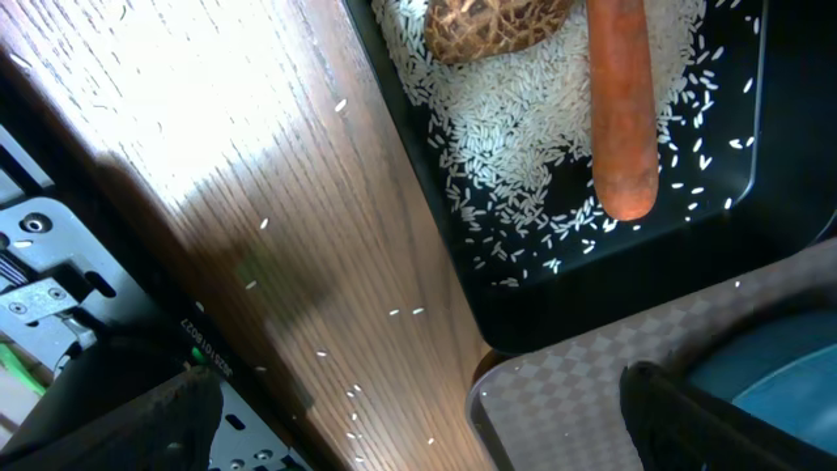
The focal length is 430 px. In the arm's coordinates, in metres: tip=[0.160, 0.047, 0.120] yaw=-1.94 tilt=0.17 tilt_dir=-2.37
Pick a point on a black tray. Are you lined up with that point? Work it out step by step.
Black tray: at (658, 262)
Spot straight below the gripper: (378, 169)
Offset right in the image ≈ 0.156 m
Offset up in the image ≈ -0.055 m
Image right, in the arm's axes = (cos(yaw), sin(yaw)) = (cos(-1.94), sin(-1.94)) = (-0.361, -0.933)
Image up, in the arm's axes = (-sin(yaw), cos(yaw)) = (0.933, -0.361)
Move = offset right × image right + offset up × image up = 0.156 × (-0.361, -0.933) + (-0.055) × (0.933, -0.361) = (-0.108, -0.126) m
New position = tip + move = (0.160, 0.047) + (-0.108, -0.126) = (0.052, -0.079) m
Distance to move = √((-0.108)² + (-0.126)²) = 0.166 m
Lined up (within 0.02 m)? 0.166 ≥ 0.02, so no
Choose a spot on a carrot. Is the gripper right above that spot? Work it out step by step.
Carrot: at (625, 177)
Spot straight below the gripper: (378, 169)
Offset right in the image ≈ 0.111 m
Offset up in the image ≈ 0.005 m
Image right, in the arm's axes = (cos(yaw), sin(yaw)) = (cos(-1.94), sin(-1.94)) = (-0.361, -0.933)
Image up, in the arm's axes = (-sin(yaw), cos(yaw)) = (0.933, -0.361)
Move = offset right × image right + offset up × image up = 0.111 × (-0.361, -0.933) + 0.005 × (0.933, -0.361) = (-0.035, -0.105) m
New position = tip + move = (0.160, 0.047) + (-0.035, -0.105) = (0.125, -0.058) m
Distance to move = √((-0.035)² + (-0.105)²) = 0.111 m
Lined up (within 0.02 m)? 0.111 ≥ 0.02, so no
